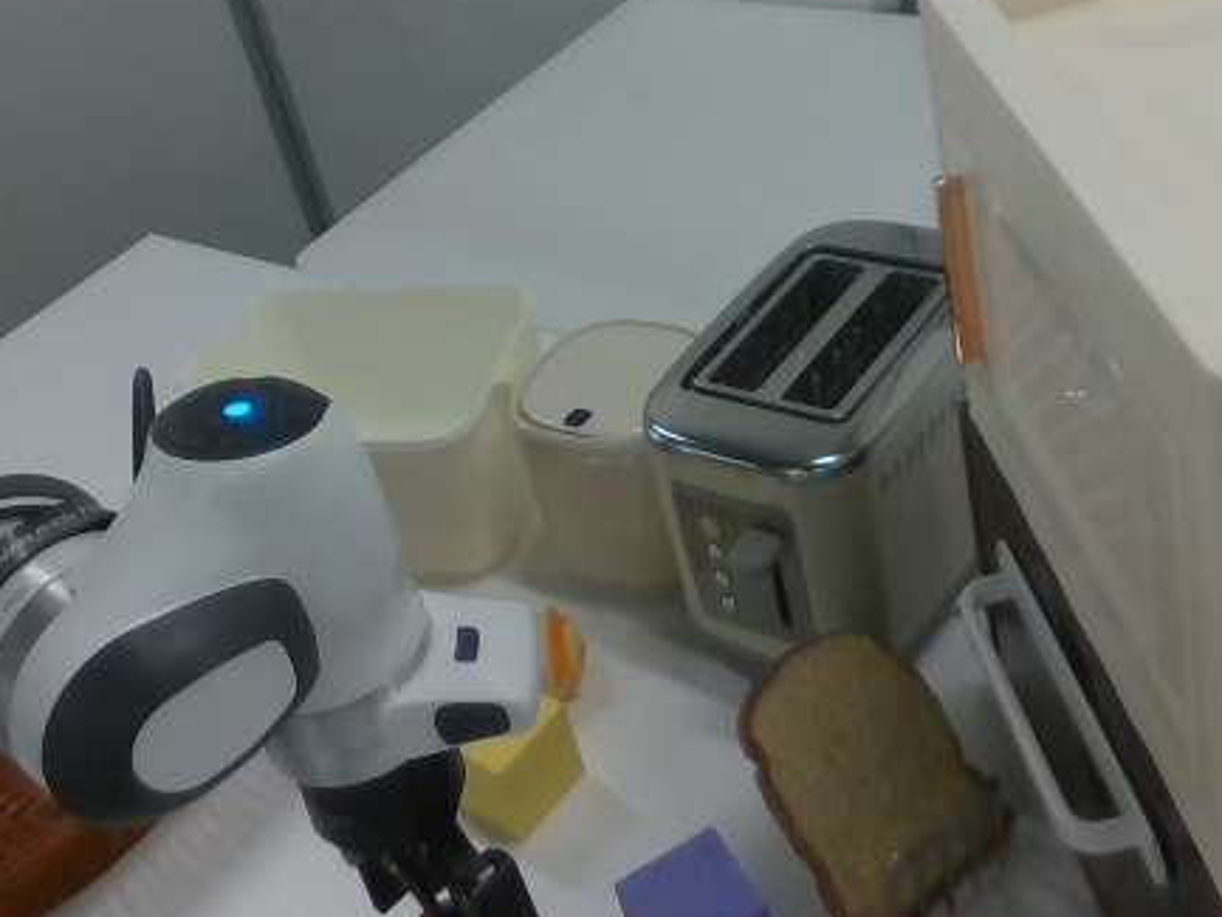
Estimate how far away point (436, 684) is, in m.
0.733
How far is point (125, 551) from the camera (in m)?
0.651
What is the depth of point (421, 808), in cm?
77.1
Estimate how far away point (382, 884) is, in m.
0.888
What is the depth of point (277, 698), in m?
0.666
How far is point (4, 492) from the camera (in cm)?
72.3
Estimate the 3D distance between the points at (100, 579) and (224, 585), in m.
0.046
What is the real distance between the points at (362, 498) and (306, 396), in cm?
4.7
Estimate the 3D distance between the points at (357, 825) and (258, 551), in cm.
17.3
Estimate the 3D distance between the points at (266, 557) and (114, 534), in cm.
5.9
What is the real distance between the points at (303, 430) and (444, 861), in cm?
24.4
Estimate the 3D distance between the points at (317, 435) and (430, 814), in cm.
20.9
